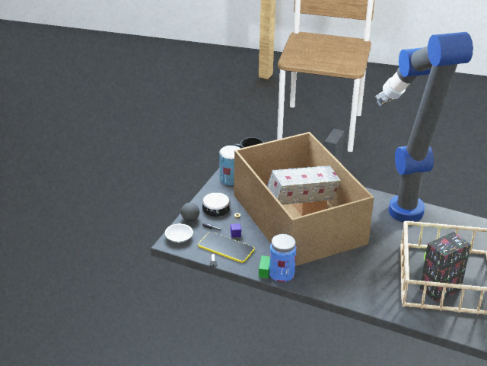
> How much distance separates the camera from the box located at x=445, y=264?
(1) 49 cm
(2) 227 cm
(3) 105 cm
(2) 227 cm
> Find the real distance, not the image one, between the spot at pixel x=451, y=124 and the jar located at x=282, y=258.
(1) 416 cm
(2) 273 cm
(2) 273 cm
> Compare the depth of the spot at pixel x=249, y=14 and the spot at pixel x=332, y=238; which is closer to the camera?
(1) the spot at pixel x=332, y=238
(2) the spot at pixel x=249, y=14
(1) the spot at pixel x=332, y=238
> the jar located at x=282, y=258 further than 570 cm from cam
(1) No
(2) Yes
(1) No
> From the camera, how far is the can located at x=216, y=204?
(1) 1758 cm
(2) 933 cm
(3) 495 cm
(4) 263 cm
(4) 263 cm
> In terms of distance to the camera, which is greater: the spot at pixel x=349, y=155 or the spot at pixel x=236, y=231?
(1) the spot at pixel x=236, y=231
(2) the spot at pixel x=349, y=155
(2) the spot at pixel x=349, y=155
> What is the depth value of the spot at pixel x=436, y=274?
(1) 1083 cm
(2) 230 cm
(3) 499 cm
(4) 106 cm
(2) 230 cm
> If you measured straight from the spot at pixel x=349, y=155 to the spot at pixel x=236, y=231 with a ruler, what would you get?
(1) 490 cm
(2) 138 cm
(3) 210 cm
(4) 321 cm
(3) 210 cm
